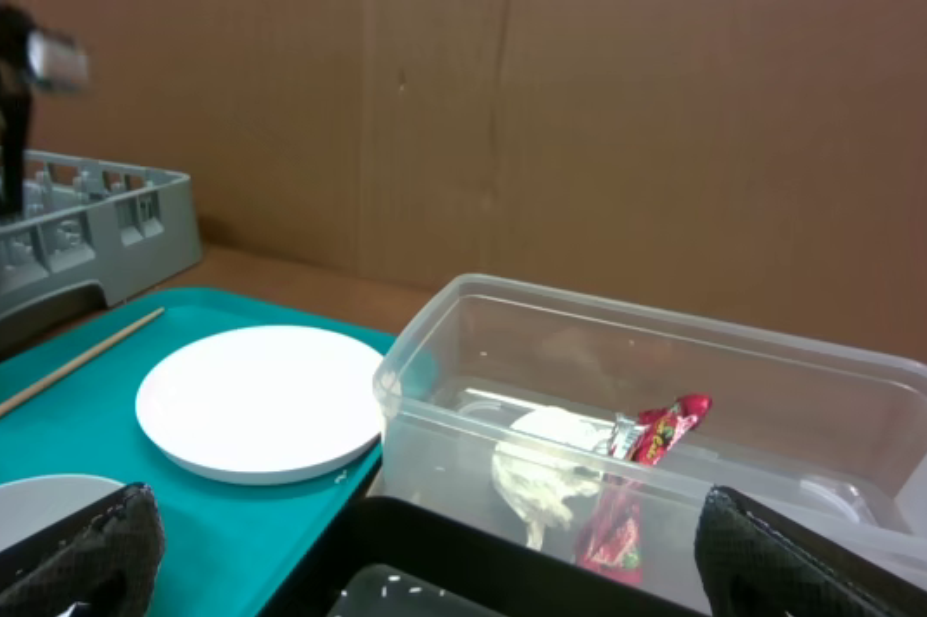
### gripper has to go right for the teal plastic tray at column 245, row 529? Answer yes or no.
No.

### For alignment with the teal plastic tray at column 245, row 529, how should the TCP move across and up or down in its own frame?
4 in to the left and 7 in down.

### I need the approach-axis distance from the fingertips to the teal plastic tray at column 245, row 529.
6 in.

